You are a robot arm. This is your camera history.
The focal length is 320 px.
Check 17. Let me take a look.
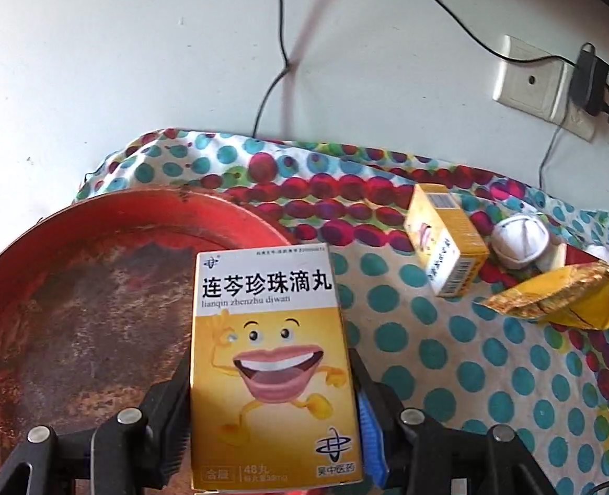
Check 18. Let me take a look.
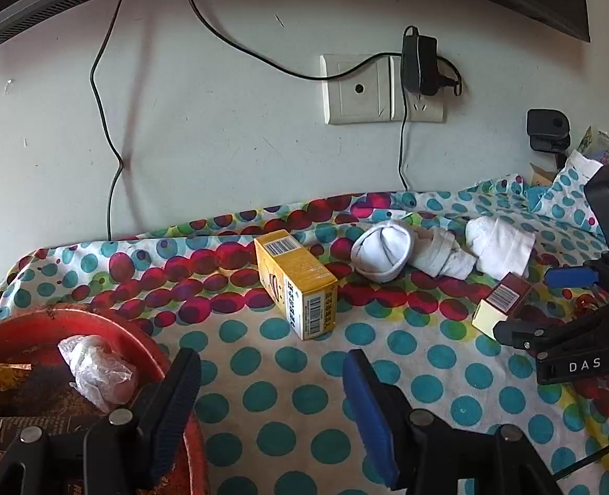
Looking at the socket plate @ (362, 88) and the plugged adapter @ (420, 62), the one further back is the socket plate.
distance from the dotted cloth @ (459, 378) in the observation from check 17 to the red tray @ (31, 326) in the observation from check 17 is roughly 0.34m
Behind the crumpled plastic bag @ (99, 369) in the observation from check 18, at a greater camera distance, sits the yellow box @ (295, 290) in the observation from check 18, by 0.06m.
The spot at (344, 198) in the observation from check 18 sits 0.41m from the camera.
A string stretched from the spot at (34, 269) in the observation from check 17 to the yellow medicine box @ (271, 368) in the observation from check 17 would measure 0.29m.
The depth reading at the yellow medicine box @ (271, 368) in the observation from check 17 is 0.09m.
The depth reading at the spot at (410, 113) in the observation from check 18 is 0.37m.
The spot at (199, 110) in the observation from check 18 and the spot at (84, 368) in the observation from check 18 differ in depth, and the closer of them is the spot at (84, 368) in the observation from check 18.
